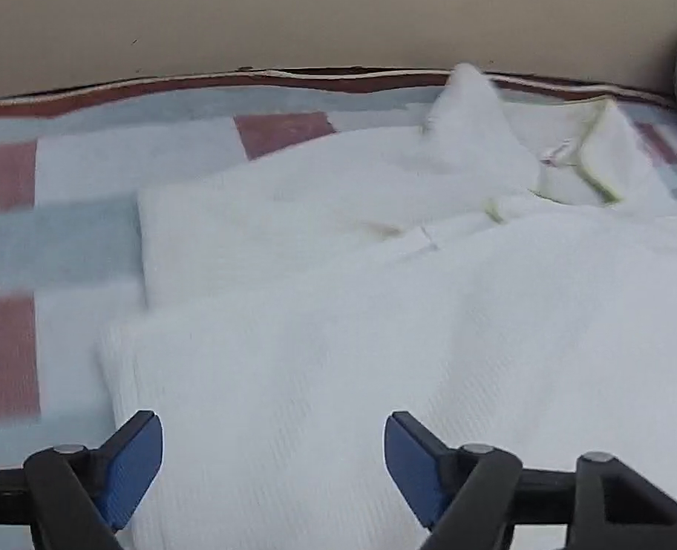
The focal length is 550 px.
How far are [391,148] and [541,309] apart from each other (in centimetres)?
15.2

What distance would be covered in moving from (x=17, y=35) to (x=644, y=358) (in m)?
0.470

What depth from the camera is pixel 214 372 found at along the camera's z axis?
9.96 inches

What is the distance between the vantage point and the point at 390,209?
34.4cm

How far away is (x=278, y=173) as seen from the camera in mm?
347

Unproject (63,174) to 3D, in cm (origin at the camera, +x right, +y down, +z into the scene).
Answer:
(-16.7, -6.5, 30.8)

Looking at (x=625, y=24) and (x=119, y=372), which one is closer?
(x=119, y=372)

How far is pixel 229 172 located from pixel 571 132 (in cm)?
31.3

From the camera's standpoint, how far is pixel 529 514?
0.317ft

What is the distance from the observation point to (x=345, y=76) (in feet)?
1.440

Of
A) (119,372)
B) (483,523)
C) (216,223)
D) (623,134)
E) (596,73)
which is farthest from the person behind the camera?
(596,73)

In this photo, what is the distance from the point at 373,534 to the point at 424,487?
120 millimetres

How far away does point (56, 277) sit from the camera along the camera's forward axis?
0.263 m

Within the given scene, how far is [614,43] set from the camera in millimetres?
533

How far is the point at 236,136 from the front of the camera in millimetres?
365

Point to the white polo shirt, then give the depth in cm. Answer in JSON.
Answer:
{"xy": [447, 355], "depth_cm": 28.2}

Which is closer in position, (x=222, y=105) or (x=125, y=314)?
(x=125, y=314)

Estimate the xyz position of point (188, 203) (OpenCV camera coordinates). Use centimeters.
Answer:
(-8.6, -4.2, 31.4)
